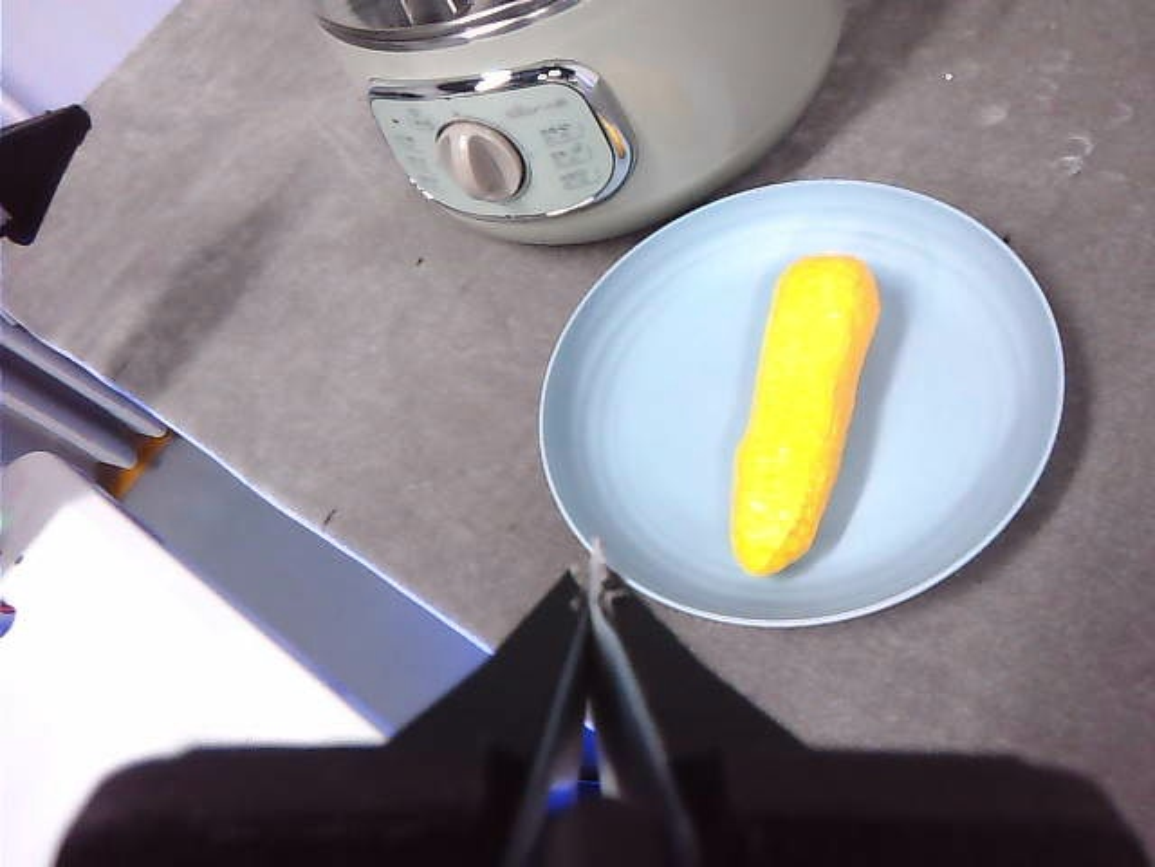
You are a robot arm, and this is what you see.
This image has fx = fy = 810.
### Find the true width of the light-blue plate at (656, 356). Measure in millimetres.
198

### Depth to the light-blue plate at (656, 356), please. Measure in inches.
14.5

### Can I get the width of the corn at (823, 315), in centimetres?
3.5

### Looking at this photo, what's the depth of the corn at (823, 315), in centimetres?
30.5

